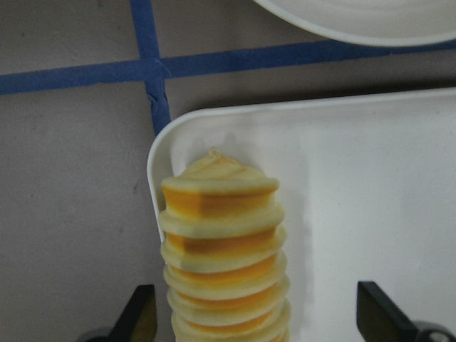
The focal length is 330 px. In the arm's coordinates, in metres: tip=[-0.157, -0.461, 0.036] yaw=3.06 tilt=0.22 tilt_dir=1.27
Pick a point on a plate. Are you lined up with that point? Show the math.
Plate: at (363, 165)
Spot straight below the gripper: (253, 289)
Gap right in the picture: about 0.061 m
Gap up in the picture: about 0.050 m
Picture right, in the arm's axes = (cos(yaw), sin(yaw)) = (cos(3.06), sin(3.06)) = (-0.997, 0.082)
Picture up, in the arm's axes = (-sin(yaw), cos(yaw)) = (-0.082, -0.997)
Move = gap right * picture right + gap up * picture up = 0.061 * (-0.997, 0.082) + 0.050 * (-0.082, -0.997) = (-0.065, -0.045) m
Goal = tip + move = (-0.157, -0.461) + (-0.065, -0.045) = (-0.222, -0.506) m
Distance to move = sqrt((-0.065)^2 + (-0.045)^2) = 0.079 m
Lined up (within 0.02 m)? 0.079 >= 0.02, so no
